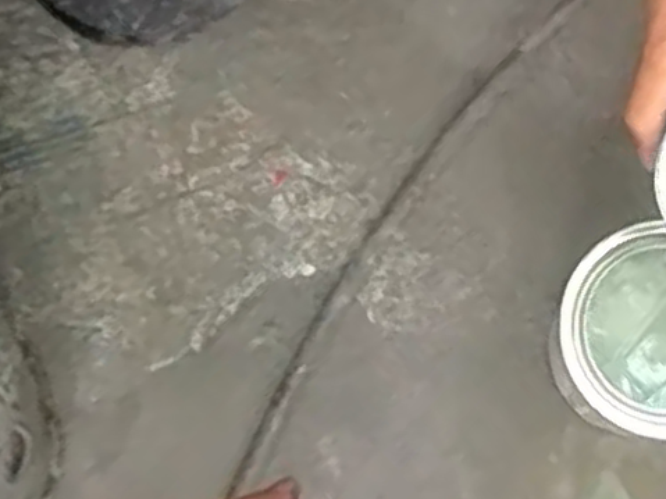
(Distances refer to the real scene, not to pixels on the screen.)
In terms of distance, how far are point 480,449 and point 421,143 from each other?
0.201 meters

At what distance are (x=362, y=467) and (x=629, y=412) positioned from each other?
0.659ft

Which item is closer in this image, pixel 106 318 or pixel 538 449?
pixel 538 449

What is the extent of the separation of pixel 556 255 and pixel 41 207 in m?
0.329

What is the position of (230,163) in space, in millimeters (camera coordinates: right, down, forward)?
(-62, -55, 612)

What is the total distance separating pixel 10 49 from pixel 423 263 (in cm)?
29.7

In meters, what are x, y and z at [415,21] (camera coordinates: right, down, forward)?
(0.056, -0.154, 0.618)

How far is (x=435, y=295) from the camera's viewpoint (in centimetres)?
57.6

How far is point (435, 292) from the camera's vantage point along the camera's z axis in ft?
1.890

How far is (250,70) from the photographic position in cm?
62.3

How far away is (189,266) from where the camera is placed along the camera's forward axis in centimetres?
61.0

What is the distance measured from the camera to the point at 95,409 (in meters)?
0.602

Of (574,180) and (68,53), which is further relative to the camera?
(68,53)

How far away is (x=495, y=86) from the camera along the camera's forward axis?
22.27 inches

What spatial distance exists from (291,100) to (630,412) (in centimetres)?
31.5

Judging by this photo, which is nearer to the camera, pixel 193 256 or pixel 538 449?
pixel 538 449

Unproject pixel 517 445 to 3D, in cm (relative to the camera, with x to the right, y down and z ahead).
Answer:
(11.3, 12.1, 54.9)

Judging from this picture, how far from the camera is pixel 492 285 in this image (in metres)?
0.570

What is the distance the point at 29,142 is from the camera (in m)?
0.636

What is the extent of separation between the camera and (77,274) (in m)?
0.623

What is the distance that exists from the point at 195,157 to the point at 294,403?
0.175 meters
